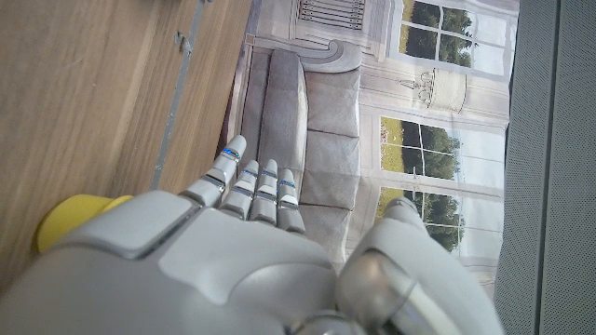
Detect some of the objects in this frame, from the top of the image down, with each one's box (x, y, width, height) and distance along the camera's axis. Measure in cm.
- gray perforated panel: [494, 0, 63, 334]; 106.1 cm
- yellow object: [37, 194, 95, 59]; 13.9 cm

